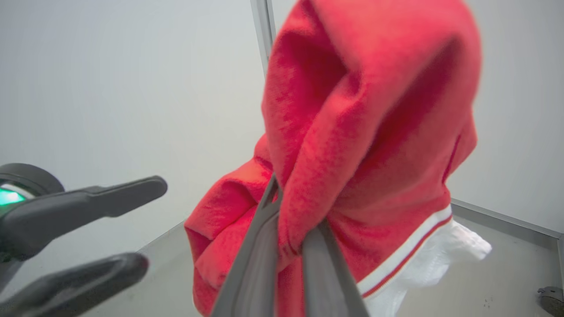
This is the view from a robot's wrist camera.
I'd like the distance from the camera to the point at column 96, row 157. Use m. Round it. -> ~0.54 m
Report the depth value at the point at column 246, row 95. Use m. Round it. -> ~0.80 m
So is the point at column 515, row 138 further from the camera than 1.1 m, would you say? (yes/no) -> no
